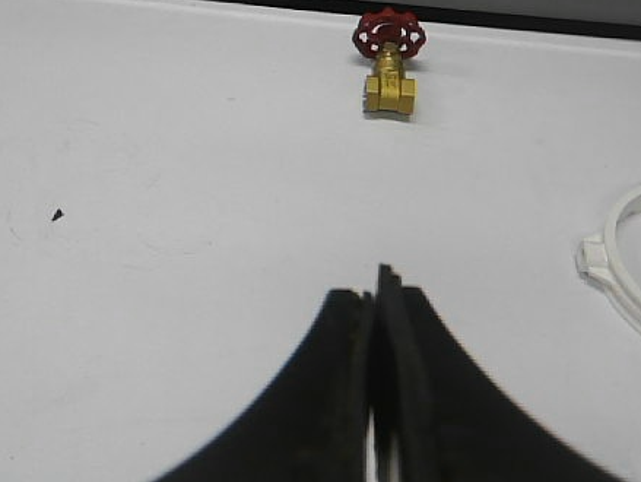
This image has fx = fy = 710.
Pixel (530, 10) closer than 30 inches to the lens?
Yep
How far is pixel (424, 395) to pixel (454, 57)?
19 inches
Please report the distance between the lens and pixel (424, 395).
3 inches
